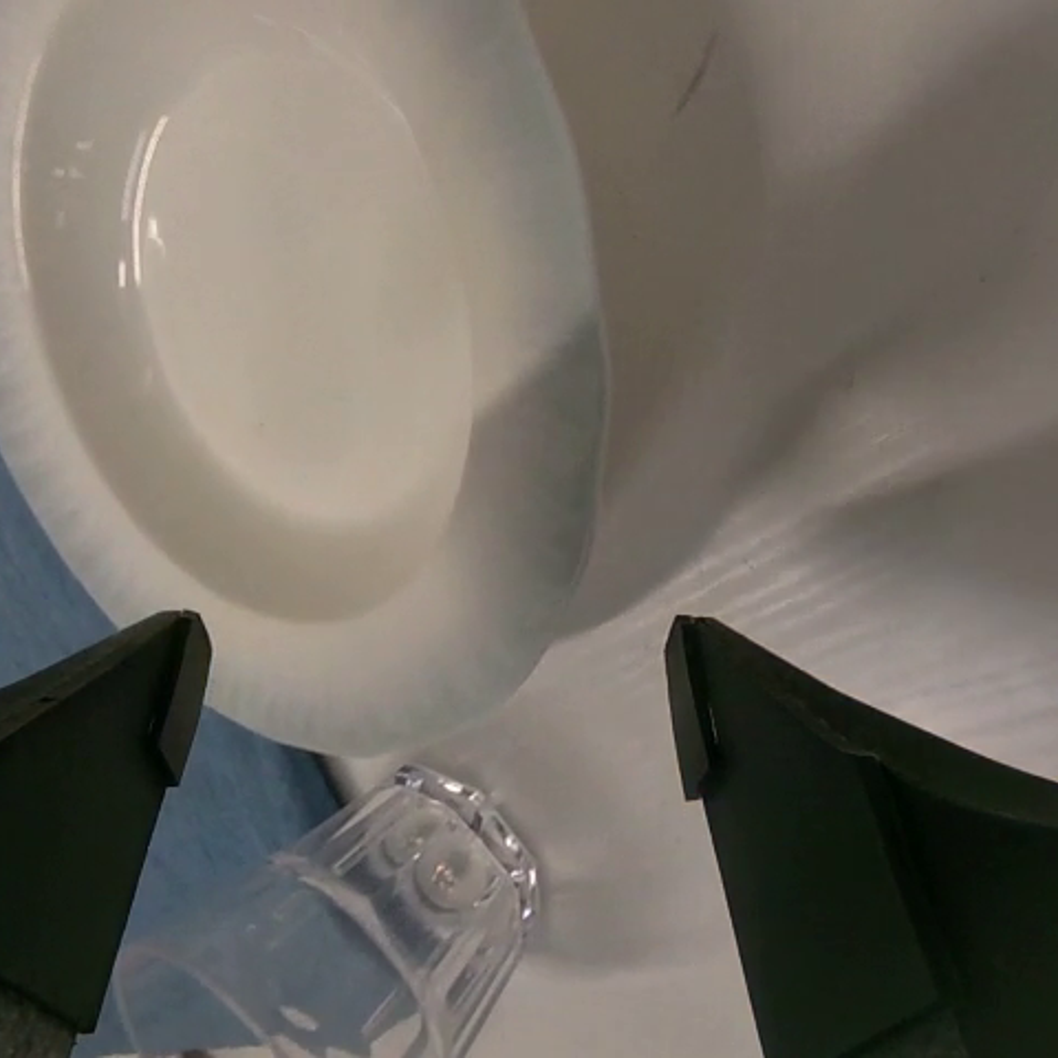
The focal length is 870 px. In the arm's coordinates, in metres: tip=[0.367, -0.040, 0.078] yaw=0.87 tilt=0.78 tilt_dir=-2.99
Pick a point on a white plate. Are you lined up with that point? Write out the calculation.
White plate: pixel (263, 247)
Going straight down, the gripper lands at: (500, 591)
Error right in the picture ~ -0.097 m
Error up in the picture ~ 0.056 m
Picture right, in the arm's axes = (cos(yaw), sin(yaw)) = (cos(0.87), sin(0.87)) = (0.645, 0.764)
Picture up, in the arm's axes = (-sin(yaw), cos(yaw)) = (-0.764, 0.645)
Move = error right * picture right + error up * picture up = -0.097 * (0.645, 0.764) + 0.056 * (-0.764, 0.645) = (-0.105, -0.038) m
Target = tip + move = (0.367, -0.040) + (-0.105, -0.038) = (0.262, -0.078) m
Length of the move = sqrt((-0.105)**2 + (-0.038)**2) = 0.112 m
Lined up (within 0.02 m)? 0.112 >= 0.02, so no
